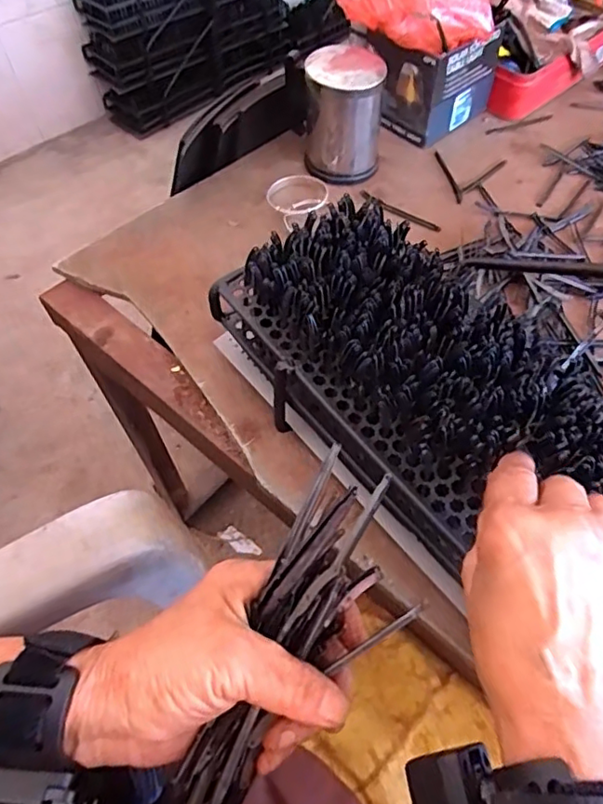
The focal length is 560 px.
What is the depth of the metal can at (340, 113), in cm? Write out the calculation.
Edge pixels: (345, 41), (345, 185)
Real size ≈ 15.5 cm
Apparent size = 185 − 41 = 144 px
Distance from the camera = focal length × real size / apparent size = 560 × 15.5 / 144 = 60.3 cm
